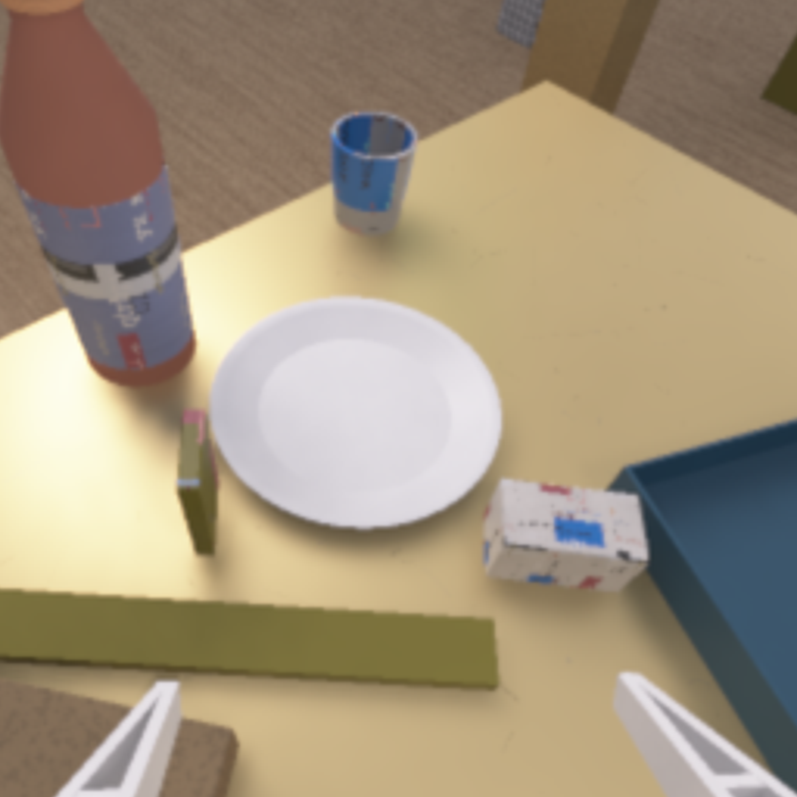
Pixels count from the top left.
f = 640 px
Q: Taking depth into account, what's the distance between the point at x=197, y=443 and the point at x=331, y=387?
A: 4.6 in
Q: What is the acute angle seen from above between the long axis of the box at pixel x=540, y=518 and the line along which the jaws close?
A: 7 deg
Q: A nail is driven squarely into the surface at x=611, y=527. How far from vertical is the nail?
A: 0 deg
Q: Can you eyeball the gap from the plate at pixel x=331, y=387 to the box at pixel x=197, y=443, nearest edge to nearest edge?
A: 0.3 in
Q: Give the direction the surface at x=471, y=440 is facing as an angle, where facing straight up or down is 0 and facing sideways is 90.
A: 25 deg
